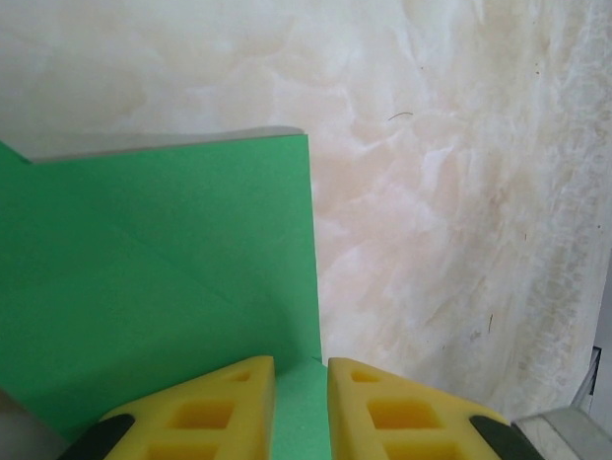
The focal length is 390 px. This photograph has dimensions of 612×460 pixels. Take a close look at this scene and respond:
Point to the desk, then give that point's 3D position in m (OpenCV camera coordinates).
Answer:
(452, 191), at (0.057, -0.015, 0.151)

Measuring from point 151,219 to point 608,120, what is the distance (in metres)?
0.423

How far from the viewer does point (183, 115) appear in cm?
6.9

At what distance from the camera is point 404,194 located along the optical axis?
0.416ft

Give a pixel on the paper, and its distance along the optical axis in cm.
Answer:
(167, 260), 7.0 cm

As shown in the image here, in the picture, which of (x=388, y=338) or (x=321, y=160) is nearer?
(x=321, y=160)

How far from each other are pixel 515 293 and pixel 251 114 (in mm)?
215

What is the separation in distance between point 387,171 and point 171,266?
0.073 meters

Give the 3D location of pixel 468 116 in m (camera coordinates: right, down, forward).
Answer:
(0.063, -0.044, 0.151)

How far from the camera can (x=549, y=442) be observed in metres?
0.116

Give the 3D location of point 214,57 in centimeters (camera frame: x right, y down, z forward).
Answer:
(-1.7, -3.2, 7.2)

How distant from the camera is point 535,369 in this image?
307 mm

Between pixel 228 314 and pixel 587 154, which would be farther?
pixel 587 154

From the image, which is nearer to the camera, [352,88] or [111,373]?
[111,373]

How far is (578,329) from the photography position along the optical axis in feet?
1.384

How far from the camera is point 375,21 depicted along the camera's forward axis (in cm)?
10.3

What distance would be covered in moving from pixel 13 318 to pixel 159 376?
27 millimetres

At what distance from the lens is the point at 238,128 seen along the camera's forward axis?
78 mm

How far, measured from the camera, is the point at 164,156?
6.6 centimetres
